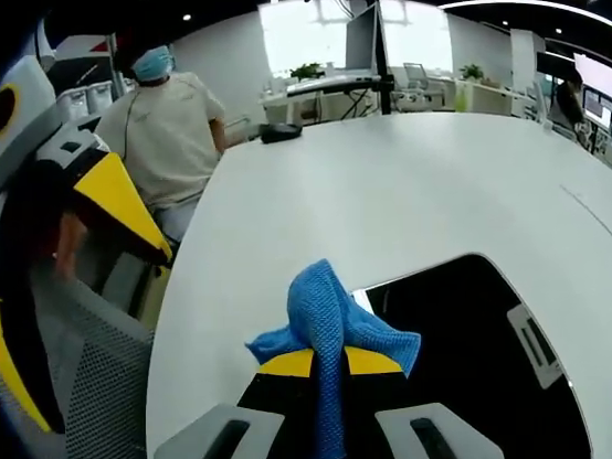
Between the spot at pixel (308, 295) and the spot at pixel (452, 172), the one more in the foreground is the spot at pixel (308, 295).
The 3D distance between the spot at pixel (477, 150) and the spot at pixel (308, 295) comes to 40 cm.
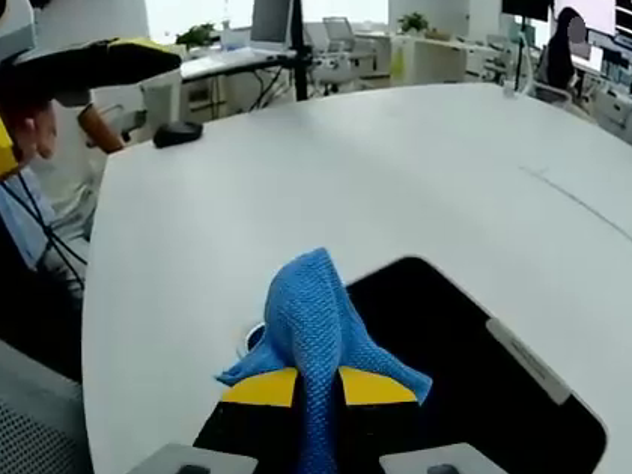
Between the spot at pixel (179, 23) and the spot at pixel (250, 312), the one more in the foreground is the spot at pixel (250, 312).
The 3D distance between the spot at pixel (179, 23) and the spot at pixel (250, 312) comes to 450 cm.
